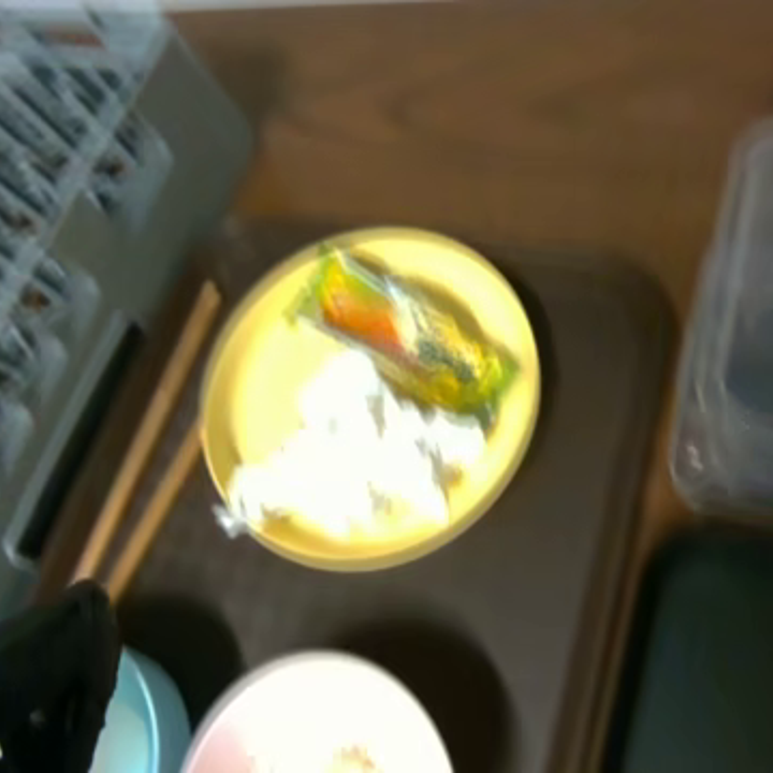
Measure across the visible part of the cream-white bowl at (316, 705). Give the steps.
Actual size ≈ 9.1 cm
Opposite edges: (211, 711), (424, 711)
Size in the image = 424 - 211 = 213 px
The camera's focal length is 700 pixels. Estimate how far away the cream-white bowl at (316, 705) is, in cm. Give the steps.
Depth = focal length · actual size / size in the image = 700 · 9.1 / 213 = 29.9 cm
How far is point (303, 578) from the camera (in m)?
0.35
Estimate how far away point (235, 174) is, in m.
0.47
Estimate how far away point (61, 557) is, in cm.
38.4
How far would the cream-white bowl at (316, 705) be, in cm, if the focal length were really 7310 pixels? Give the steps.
Depth = focal length · actual size / size in the image = 7310 · 9.1 / 213 = 312.3 cm
